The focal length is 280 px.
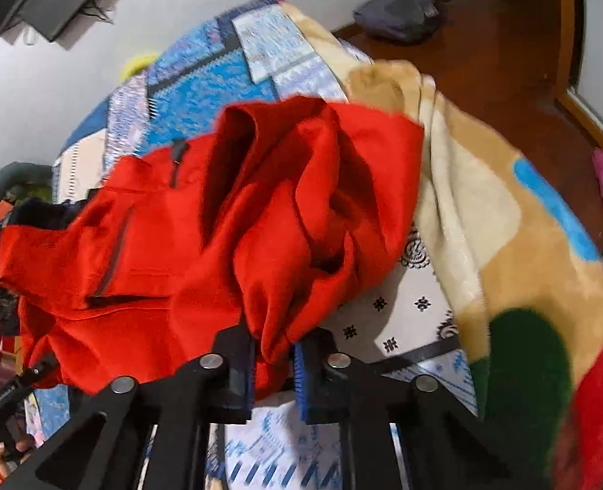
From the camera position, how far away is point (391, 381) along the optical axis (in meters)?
0.076

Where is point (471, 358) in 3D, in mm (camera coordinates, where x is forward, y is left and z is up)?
(108, -81, -53)

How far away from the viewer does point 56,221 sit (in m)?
0.327

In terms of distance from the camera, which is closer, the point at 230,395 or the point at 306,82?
the point at 230,395

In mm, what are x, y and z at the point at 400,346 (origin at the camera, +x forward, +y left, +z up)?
(119, -46, -46)

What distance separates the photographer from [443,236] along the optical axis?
0.511ft

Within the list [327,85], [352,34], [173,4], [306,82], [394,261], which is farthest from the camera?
[352,34]

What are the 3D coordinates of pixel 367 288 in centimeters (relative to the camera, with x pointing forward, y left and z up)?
(12.4, -3.0, -2.0)

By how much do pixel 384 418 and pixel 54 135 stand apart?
1.783 metres

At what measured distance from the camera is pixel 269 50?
16.67 inches

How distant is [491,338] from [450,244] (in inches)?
2.34

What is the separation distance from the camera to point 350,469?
1.85 inches

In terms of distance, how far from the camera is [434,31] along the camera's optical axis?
3.104 ft

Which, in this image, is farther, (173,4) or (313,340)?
(173,4)

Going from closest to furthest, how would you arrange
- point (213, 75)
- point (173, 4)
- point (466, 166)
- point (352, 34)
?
point (466, 166) < point (213, 75) < point (173, 4) < point (352, 34)

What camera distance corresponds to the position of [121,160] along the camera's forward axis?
313mm

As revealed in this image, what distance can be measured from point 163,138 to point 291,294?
40.3 centimetres

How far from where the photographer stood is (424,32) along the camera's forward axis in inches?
35.64

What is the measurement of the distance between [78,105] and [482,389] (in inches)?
66.01

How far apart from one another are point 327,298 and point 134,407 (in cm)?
7.3

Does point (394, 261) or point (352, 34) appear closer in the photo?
point (394, 261)

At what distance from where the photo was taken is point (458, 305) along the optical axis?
0.414ft
